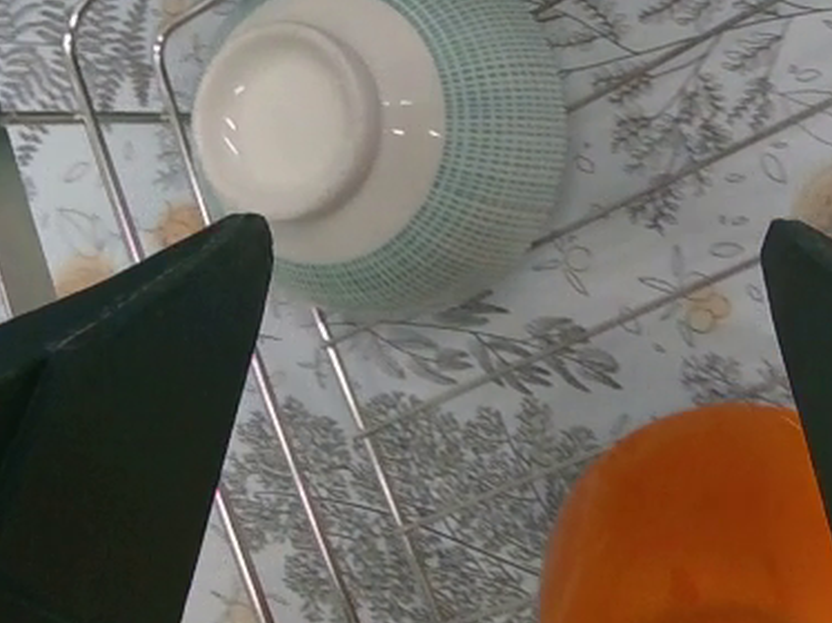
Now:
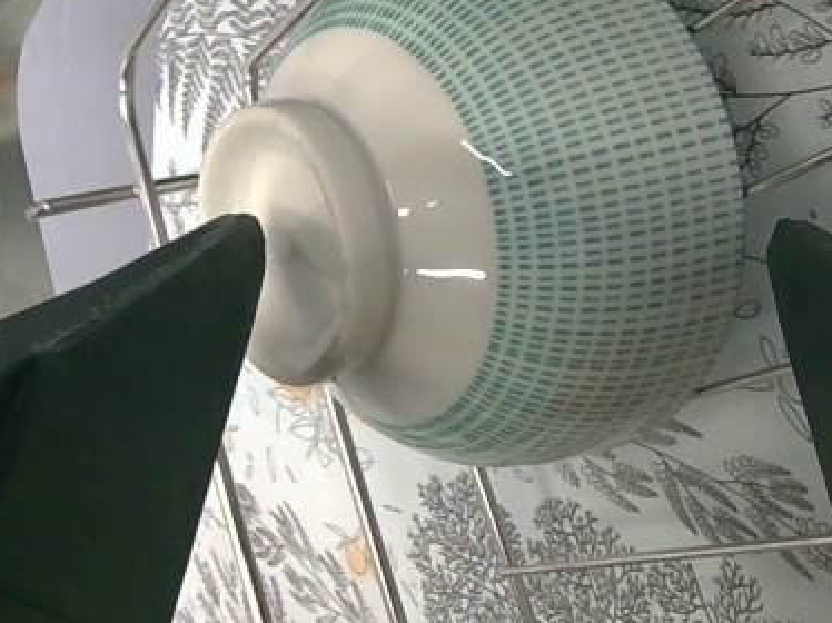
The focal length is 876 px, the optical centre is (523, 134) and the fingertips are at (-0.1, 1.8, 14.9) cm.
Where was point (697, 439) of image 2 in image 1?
[505, 314]
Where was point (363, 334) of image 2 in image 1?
[357, 176]
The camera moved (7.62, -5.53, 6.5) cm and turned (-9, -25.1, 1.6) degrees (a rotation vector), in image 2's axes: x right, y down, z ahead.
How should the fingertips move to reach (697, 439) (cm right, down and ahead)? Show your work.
Match in image 1: (505, 314)
Lens distortion: small
Corrected for the turn = (505, 314) rotated by (9, 25.1, -1.6) degrees = (912, 177)
Shift in y = 177 - 439 = -262 px
Pixels from centre = 177 - 134 = 43 px
Depth = (focal length × move down - pixels from centre × move ahead) / shift = (876 × (-5.53) - 43 × 6.5) / (-262) = (-4844.28 - 279.5) / (-262) = -5123.78 / (-262) = 19.6 cm
Right of the camera = (x - centre x) × depth / focal length = (697 - 523) × 19.6 / 876 = 3.9 cm
Down from the camera = (y - centre y) × depth / focal length = (439 - 134) × 19.6 / 876 = 6.8 cm
From the fingertips = (right, down, depth) - fingertips = (3.9, 6.8, 19.6) - (-0.1, 1.8, 14.9) = (4.0, 5.0, 4.7) cm
Would closing now pinch that exact spot? no
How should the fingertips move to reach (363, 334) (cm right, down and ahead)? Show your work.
Match in image 1: (357, 176)
Lens distortion: small
Corrected for the turn = (357, 176) rotated by (9, 25.1, -1.6) degrees = (748, 35)
Shift in x = 748 - 363 = 385 px
Pixels from centre = 748 - 523 = 225 px
Depth = (focal length × move right - pixels from centre × move ahead) / shift = (876 × 7.62 - 225 × 6.5) / 385 = (6675.12 - 1462.5) / 385 = 5212.62 / 385 = 13.5 cm
Right of the camera = (x - centre x) × depth / focal length = (363 - 523) × 13.5 / 876 = -2.5 cm
Down from the camera = (y - centre y) × depth / focal length = (334 - 134) × 13.5 / 876 = 3.1 cm
From the fingertips = (right, down, depth) - fingertips = (-2.5, 3.1, 13.5) - (-0.1, 1.8, 14.9) = (-2.4, 1.3, -1.4) cm
Would closing now pinch that exact spot? maybe
